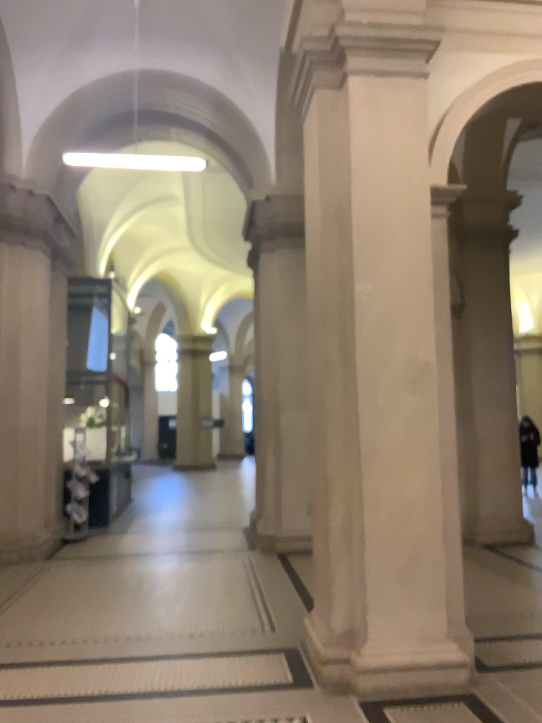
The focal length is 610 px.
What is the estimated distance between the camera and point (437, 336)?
4.08m

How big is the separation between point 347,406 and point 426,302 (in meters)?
0.88

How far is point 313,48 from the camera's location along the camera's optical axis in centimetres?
435

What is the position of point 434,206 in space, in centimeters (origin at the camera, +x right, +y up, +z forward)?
(112, 100, 412)

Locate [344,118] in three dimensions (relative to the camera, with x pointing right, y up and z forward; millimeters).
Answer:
(501, 1578, 4070)

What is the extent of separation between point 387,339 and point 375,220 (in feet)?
2.59

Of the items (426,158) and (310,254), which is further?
(310,254)

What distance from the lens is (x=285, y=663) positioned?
3.95m

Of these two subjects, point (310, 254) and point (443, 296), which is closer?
point (443, 296)

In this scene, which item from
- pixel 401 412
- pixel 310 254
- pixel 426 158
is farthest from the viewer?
pixel 310 254

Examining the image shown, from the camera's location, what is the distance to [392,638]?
12.1ft

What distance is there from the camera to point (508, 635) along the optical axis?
442cm

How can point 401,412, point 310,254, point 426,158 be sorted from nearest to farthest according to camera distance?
1. point 401,412
2. point 426,158
3. point 310,254

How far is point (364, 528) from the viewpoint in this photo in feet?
12.5

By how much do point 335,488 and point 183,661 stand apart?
1.51 metres

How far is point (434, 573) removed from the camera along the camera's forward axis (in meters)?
3.92

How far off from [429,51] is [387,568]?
11.4 feet

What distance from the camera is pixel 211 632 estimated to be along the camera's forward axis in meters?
4.48

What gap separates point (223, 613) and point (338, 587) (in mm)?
1370

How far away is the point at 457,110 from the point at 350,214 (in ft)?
3.90

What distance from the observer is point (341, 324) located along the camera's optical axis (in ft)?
13.3

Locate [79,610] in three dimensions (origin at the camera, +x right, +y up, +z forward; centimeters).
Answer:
(-156, -209, 495)
